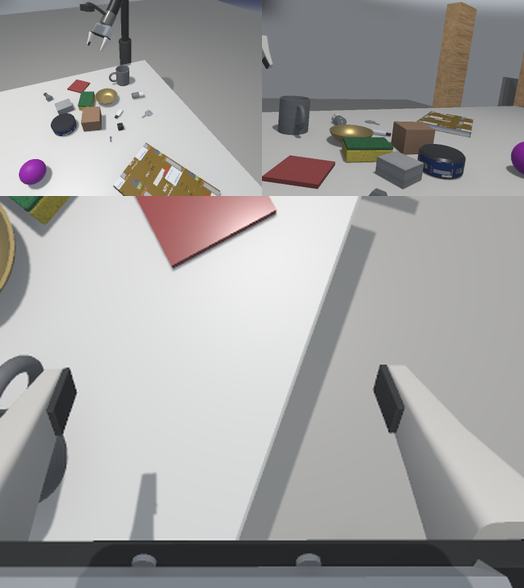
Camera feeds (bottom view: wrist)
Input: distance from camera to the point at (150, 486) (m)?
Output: around 0.296 meters
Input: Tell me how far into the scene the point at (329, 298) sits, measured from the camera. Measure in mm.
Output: around 1015 millimeters
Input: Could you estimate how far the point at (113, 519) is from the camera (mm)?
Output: around 296 millimeters
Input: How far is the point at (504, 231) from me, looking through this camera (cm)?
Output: around 101.4 centimeters
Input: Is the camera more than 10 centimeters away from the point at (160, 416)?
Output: yes
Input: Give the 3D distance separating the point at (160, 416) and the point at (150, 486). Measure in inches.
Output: around 1.8 inches
